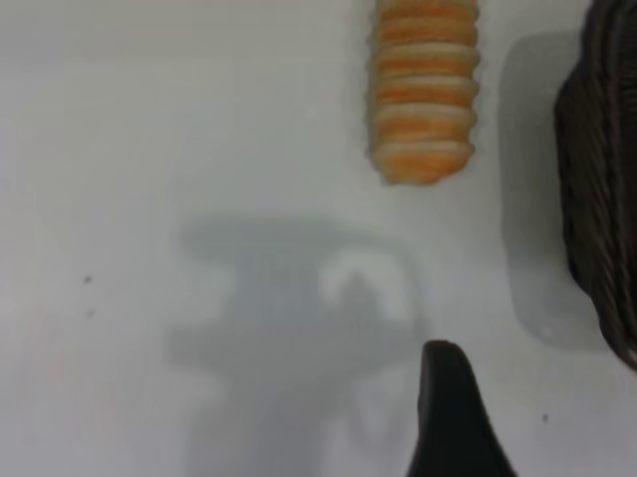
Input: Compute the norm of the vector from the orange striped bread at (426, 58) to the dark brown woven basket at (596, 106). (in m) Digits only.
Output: 0.103
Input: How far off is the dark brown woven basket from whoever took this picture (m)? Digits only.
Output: 0.309
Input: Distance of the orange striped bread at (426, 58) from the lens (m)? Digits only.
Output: 0.365
